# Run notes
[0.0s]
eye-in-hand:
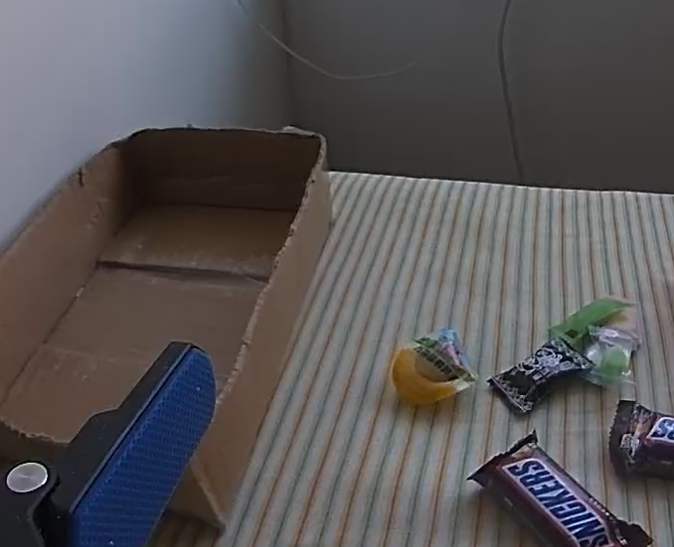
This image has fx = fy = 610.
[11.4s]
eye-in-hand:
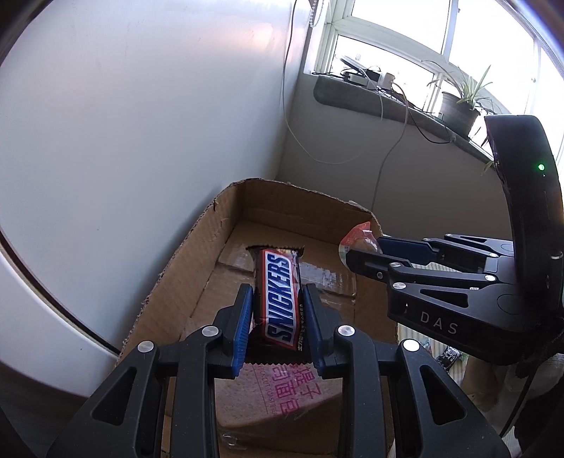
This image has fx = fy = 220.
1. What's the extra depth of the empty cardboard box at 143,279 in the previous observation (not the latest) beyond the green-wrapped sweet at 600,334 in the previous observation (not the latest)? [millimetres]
93 mm more distance.
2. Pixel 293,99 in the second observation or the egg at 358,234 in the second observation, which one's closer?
The egg at 358,234 in the second observation is closest.
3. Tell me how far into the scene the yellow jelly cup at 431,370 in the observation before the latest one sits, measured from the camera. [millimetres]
Estimated at 302 mm.
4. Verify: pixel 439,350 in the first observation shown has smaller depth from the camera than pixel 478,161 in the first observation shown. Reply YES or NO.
YES
